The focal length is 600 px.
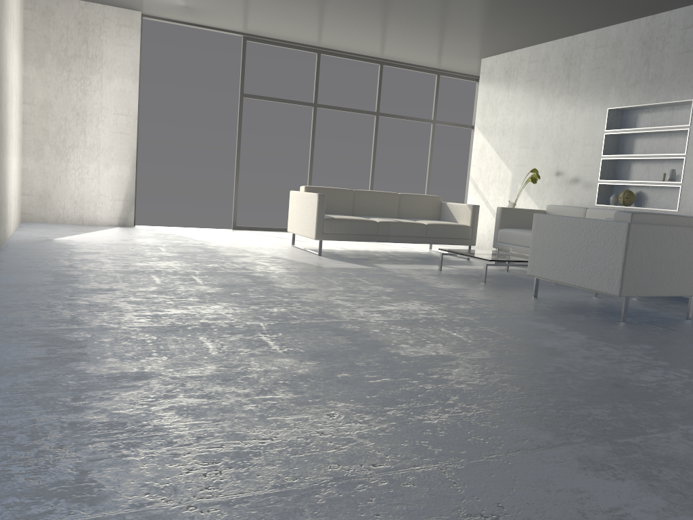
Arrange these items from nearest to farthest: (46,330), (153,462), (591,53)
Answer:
1. (153,462)
2. (46,330)
3. (591,53)

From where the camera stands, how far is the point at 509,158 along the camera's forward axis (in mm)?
7432

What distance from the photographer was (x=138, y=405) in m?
1.73

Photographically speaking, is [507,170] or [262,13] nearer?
[262,13]

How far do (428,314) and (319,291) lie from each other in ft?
2.58

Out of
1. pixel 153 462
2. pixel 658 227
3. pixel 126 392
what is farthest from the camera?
pixel 658 227

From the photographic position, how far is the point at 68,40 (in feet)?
21.9

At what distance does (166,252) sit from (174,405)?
3.58 m

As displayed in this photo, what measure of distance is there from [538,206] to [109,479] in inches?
252

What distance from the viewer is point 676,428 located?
6.18 ft

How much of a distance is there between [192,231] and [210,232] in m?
0.21

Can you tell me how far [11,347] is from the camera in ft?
7.13

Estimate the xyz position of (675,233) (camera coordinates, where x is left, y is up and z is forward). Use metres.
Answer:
(-1.99, 0.16, 3.64)

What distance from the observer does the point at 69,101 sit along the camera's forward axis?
267 inches

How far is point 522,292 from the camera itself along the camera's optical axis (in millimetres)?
4431

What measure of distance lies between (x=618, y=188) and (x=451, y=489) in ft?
18.5

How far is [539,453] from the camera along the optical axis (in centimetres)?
161

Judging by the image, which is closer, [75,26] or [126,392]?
[126,392]

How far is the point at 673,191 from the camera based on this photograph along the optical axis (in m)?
5.66

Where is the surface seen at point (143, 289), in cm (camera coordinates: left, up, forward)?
(116, -17, 344)

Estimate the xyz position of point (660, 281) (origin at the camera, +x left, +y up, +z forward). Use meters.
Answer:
(-1.91, -0.13, 3.65)

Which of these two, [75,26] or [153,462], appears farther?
[75,26]

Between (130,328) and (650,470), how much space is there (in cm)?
200
